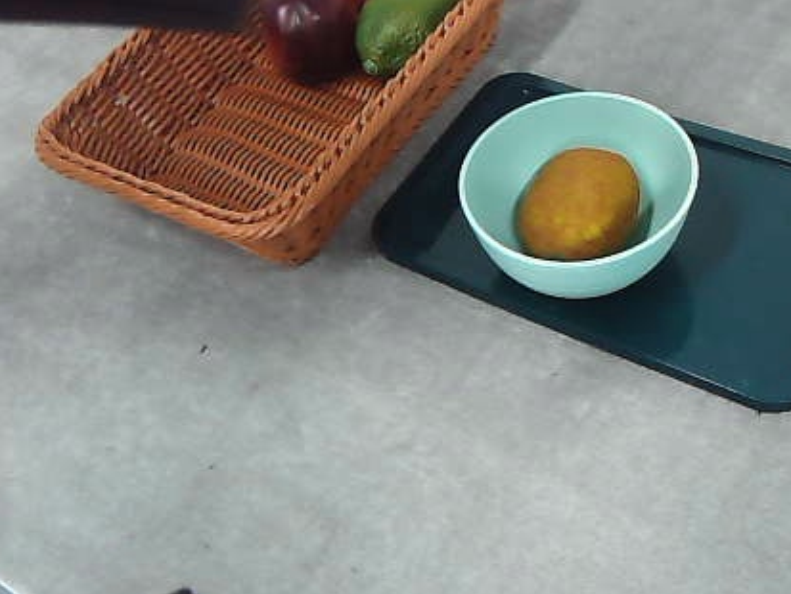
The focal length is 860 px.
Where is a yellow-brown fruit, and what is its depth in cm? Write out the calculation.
Location: (581, 200)
Edges: (519, 204), (638, 204)
Size in the image = 638 - 519 = 119 px
True size ≈ 6.2 cm
Depth = focal length × true size / size in the image = 860 × 6.2 / 119 = 44.8 cm
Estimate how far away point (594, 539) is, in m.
0.40
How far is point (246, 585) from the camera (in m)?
0.41
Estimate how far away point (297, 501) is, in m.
0.42
